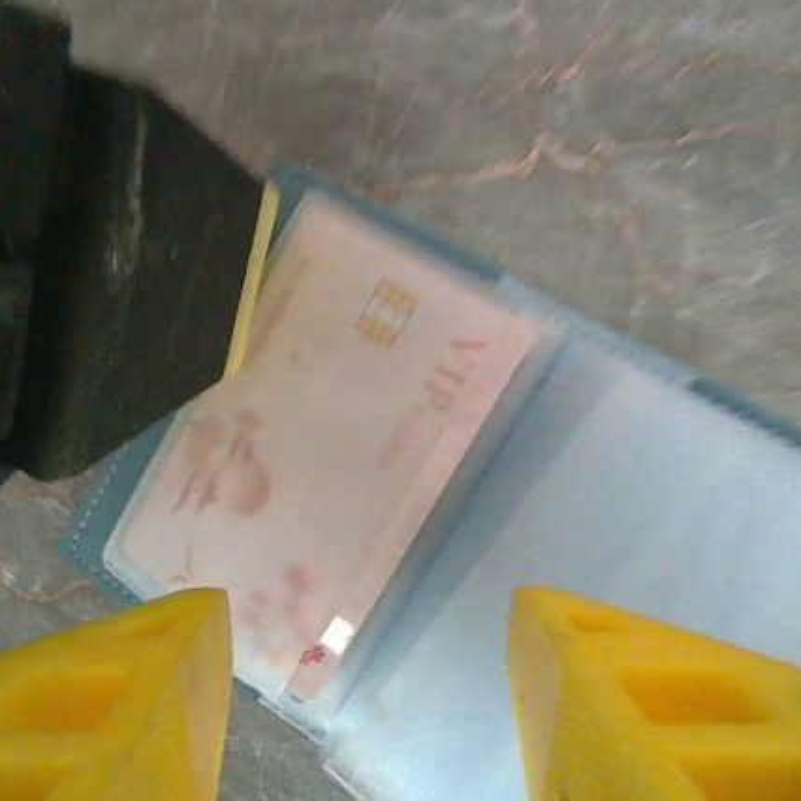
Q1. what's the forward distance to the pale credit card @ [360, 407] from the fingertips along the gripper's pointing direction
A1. 58 millimeters

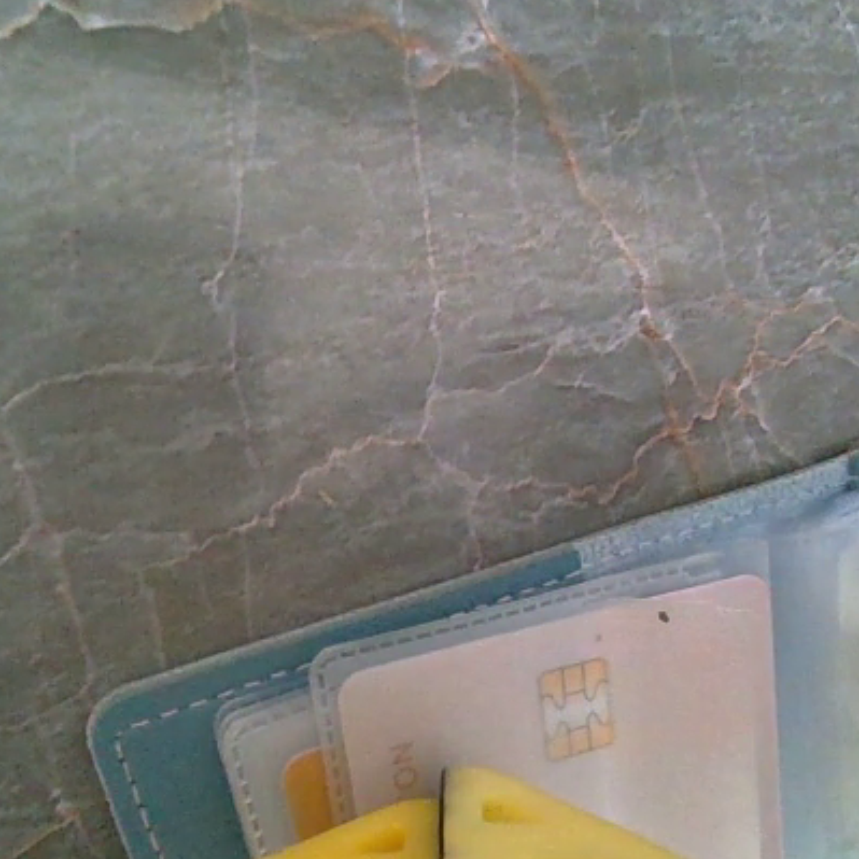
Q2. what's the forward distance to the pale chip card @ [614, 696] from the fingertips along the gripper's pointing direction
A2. 13 millimeters

